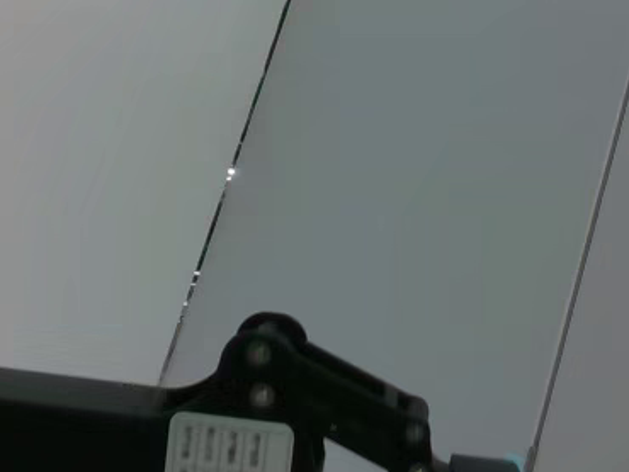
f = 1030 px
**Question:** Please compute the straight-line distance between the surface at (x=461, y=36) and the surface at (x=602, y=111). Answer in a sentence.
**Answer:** The estimated distance from the surface at (x=602, y=111) to the surface at (x=461, y=36) is 154 mm.

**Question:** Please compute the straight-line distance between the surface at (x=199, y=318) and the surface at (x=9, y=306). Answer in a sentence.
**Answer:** The estimated distance from the surface at (x=9, y=306) to the surface at (x=199, y=318) is 160 mm.

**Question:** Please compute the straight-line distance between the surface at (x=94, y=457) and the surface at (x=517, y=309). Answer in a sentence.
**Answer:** The estimated distance from the surface at (x=517, y=309) to the surface at (x=94, y=457) is 419 mm.

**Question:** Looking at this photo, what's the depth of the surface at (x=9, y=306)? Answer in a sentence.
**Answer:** From the lens, the surface at (x=9, y=306) is about 819 mm away.

